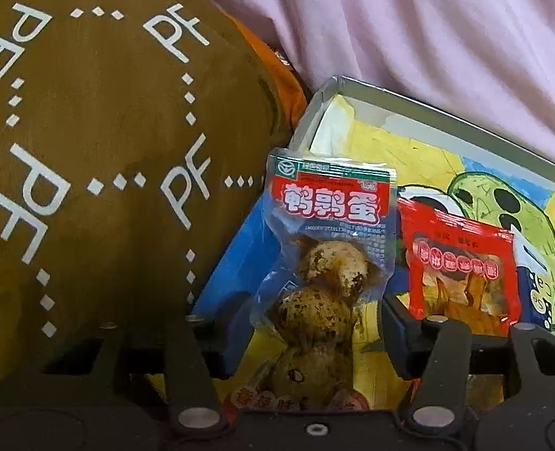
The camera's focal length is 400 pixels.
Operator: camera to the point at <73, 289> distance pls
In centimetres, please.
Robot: 12.1 cm.
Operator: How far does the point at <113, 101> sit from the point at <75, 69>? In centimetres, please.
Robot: 2.1 cm.
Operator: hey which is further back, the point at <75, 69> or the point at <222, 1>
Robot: The point at <222, 1>.
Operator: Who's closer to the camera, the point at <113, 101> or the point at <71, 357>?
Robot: The point at <71, 357>.
